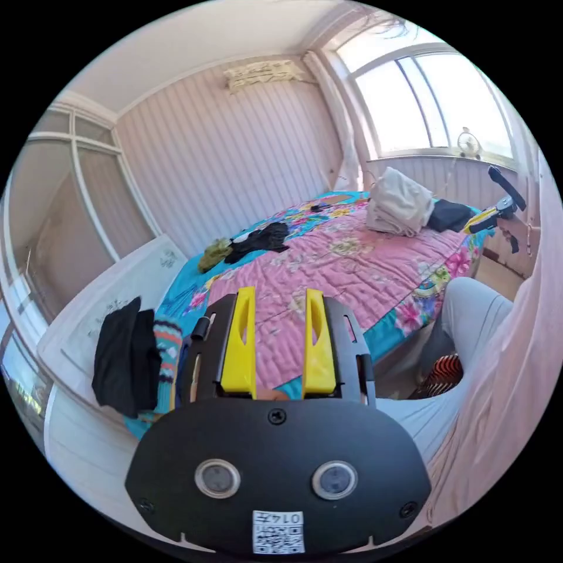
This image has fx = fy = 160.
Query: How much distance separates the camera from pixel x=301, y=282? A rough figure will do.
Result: 78 cm
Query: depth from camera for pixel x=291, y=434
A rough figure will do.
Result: 4 cm
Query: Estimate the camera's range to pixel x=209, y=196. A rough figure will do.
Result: 194 cm
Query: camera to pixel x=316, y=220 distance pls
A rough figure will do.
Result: 144 cm
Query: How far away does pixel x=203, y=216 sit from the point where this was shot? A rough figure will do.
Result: 205 cm
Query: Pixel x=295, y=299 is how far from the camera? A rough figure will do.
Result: 69 cm
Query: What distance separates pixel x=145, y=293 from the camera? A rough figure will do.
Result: 114 cm
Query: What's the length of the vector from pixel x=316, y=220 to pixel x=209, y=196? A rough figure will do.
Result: 155 cm
